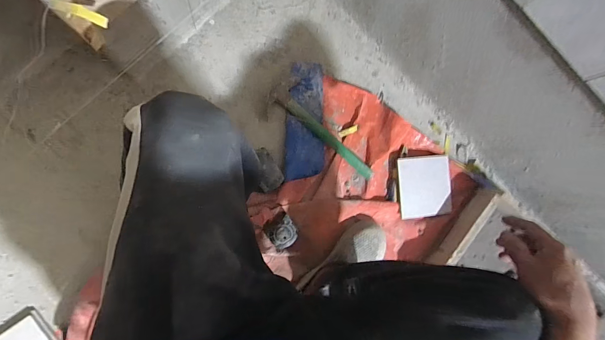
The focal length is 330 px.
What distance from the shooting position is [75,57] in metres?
0.73

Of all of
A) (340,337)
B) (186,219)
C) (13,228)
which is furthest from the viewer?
(13,228)

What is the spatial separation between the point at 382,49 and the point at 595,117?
17.83 inches

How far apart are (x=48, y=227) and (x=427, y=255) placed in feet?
2.93

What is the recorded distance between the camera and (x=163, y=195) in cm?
31.7

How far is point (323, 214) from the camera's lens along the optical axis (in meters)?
0.80

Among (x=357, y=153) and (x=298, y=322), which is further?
(x=357, y=153)

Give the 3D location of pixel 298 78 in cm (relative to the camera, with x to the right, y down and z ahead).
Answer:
(-1.1, -22.7, 81.6)

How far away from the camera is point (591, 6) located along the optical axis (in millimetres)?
446

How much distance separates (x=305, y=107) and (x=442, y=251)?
1.578ft

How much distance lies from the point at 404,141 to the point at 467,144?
17.3 cm

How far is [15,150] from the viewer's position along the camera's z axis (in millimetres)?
717

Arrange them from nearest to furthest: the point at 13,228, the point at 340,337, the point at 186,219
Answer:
the point at 186,219
the point at 340,337
the point at 13,228

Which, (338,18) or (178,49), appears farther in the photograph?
(338,18)

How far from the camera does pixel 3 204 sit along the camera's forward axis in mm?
706

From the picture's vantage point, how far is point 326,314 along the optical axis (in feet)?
1.52

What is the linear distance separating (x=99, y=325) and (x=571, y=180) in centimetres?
92.3

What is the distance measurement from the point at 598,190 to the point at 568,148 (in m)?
0.11

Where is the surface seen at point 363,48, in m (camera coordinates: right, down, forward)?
(0.156, -0.317, 0.859)

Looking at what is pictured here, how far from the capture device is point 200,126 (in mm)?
313

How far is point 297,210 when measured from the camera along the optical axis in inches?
31.60

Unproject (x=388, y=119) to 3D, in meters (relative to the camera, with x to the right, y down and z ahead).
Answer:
(0.215, -0.130, 0.843)

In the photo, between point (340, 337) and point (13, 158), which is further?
point (13, 158)
